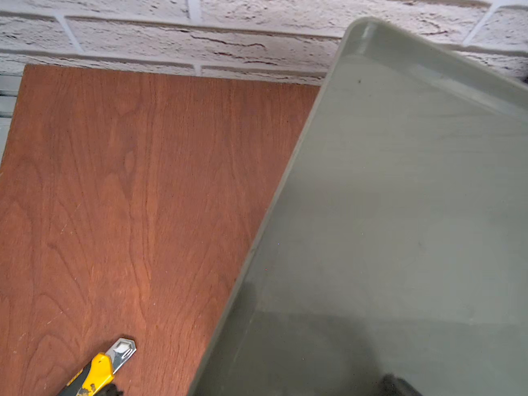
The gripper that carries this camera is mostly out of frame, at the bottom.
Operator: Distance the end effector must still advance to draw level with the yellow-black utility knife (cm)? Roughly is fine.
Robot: Approximately 12 cm.
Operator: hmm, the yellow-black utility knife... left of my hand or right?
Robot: Left.
